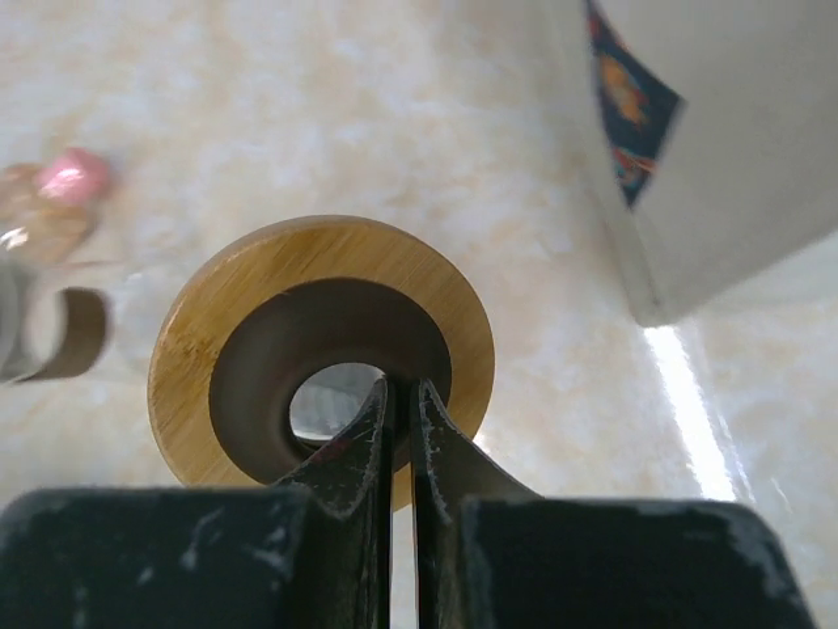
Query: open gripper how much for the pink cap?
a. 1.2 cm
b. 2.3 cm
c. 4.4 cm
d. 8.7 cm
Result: c. 4.4 cm
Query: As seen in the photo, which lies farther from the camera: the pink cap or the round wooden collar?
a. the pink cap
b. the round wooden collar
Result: a. the pink cap
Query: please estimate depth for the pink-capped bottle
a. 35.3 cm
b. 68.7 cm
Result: a. 35.3 cm
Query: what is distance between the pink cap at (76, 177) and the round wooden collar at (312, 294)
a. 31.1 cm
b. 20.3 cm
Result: a. 31.1 cm
